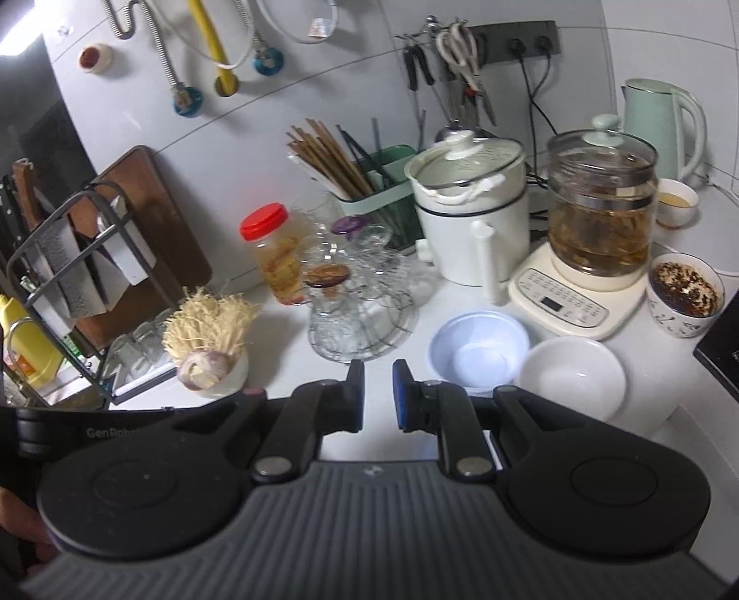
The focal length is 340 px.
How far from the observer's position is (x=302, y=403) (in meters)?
0.082

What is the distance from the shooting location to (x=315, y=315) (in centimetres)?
43.6

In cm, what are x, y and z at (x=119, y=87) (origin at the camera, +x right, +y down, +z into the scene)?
(-45.8, -35.3, 41.0)

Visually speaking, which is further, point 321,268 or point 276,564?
point 321,268

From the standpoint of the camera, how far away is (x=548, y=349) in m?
0.338

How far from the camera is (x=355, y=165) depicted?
22.43 inches

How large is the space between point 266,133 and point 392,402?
492mm

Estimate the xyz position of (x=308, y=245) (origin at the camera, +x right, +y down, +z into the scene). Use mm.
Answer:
(-97, -56, 502)

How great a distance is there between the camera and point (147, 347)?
0.578 m

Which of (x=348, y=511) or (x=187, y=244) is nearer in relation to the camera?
(x=348, y=511)

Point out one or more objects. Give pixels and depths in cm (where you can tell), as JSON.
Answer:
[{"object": "blue bowl", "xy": [478, 351], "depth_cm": 41.8}, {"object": "white bowl", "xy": [573, 376], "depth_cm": 33.6}, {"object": "dish rack", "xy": [69, 286]}]

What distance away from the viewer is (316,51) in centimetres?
49.7

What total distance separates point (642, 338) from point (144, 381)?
843 mm

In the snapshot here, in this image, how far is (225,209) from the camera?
0.597 metres

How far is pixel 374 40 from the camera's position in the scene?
510 millimetres

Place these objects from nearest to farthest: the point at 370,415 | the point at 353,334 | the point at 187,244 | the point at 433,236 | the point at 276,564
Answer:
1. the point at 276,564
2. the point at 370,415
3. the point at 353,334
4. the point at 433,236
5. the point at 187,244

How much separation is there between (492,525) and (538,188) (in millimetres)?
756

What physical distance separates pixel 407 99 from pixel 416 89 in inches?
2.33
